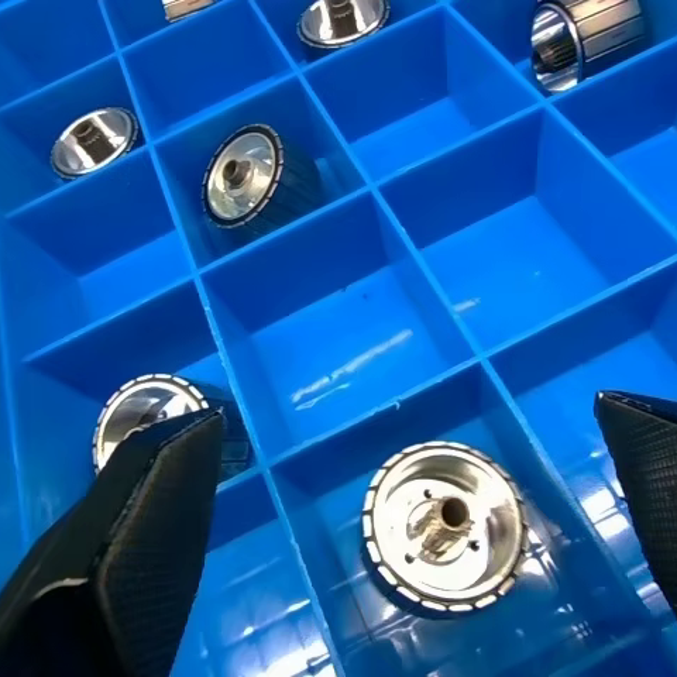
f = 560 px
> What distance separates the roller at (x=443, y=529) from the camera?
roughly 11.9cm
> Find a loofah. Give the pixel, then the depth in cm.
not in view
